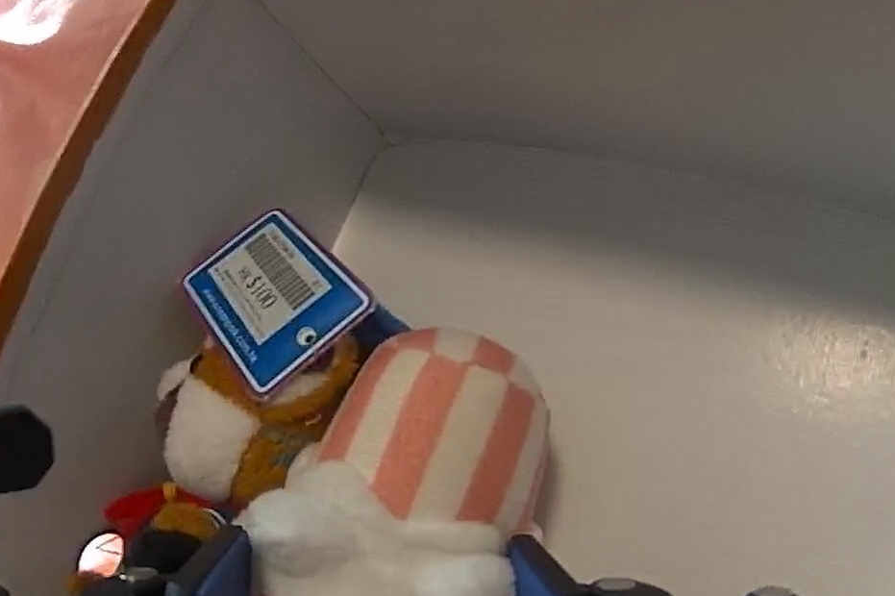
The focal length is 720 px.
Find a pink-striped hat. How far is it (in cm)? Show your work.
Pixel: (441, 421)
Opposite edges: (342, 404), (545, 451)
Apparent size = sqrt((545 - 342)^2 + (451 - 404)^2) = 208 px
True size ≈ 4.8 cm
Depth = focal length * true size / apparent size = 720 * 4.8 / 208 = 16.6 cm
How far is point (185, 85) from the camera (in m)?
0.186
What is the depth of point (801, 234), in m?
0.181
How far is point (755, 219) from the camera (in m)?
0.188
